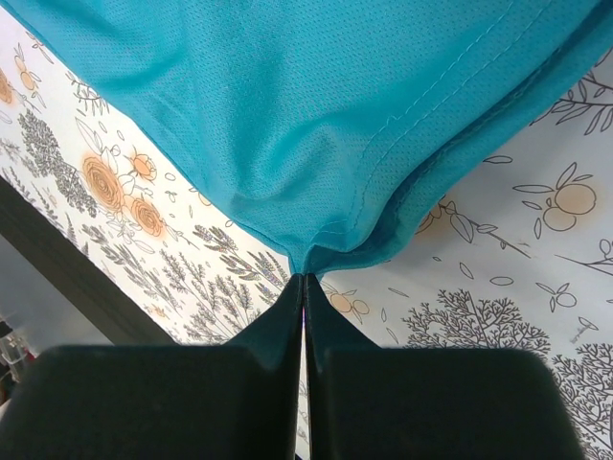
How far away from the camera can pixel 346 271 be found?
17.1 centimetres

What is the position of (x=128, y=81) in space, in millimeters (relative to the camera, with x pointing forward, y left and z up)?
(177, 84, 72)

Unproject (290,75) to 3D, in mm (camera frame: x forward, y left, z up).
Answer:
(136, 6, 58)

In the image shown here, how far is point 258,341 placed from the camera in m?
0.081

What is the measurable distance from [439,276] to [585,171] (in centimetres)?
6.0

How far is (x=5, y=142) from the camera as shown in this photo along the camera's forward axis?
0.301m

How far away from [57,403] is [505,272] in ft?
0.441

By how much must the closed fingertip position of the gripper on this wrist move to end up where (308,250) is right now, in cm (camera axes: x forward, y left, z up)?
(0.8, -0.2, 1.2)

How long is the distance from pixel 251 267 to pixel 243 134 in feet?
0.261

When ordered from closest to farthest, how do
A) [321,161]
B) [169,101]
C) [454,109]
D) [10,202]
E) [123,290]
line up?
[454,109] → [321,161] → [169,101] → [123,290] → [10,202]

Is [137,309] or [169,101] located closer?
[169,101]

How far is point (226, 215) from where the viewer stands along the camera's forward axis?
7.16 inches

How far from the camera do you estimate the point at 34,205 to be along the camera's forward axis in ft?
1.097

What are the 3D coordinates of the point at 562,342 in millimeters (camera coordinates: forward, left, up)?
(132, -91, -38)

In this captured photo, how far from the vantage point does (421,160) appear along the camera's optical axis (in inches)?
4.80

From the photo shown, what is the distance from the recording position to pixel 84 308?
40.1 centimetres

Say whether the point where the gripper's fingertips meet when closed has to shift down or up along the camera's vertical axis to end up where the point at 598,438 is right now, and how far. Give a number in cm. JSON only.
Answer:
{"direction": "down", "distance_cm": 5.9}

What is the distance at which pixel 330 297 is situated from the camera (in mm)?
185

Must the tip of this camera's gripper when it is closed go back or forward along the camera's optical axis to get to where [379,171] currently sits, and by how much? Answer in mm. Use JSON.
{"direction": "back", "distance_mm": 19}

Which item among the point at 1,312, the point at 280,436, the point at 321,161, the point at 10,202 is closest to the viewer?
the point at 280,436

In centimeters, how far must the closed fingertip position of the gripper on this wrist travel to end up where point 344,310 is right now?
4.4

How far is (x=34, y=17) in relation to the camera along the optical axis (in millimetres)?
180

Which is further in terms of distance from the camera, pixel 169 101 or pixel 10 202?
pixel 10 202

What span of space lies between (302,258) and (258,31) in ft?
0.294

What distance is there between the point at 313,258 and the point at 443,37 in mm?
87

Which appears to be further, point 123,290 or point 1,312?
point 1,312

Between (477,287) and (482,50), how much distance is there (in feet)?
0.265
